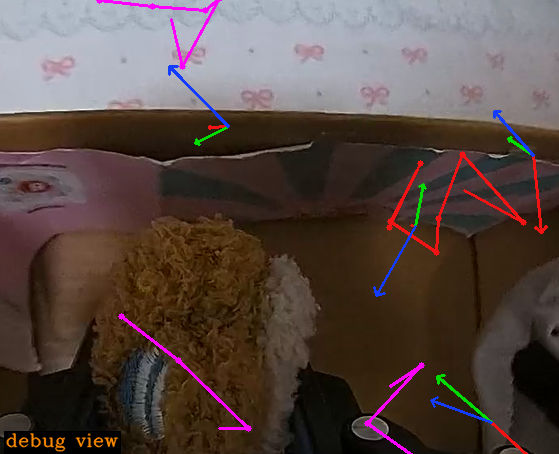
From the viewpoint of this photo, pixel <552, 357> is 0.144 m away.
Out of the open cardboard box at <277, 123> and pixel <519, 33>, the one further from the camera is pixel <519, 33>.
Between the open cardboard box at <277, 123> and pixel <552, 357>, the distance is 0.117 m.
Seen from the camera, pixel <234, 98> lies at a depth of 0.208 m.
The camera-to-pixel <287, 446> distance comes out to 0.090 m.
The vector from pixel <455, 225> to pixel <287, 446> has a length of 0.161 m.
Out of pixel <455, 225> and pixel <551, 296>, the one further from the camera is pixel <455, 225>.
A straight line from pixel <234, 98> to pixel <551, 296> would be 0.150 m long.
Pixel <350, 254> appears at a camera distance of 0.208 m.
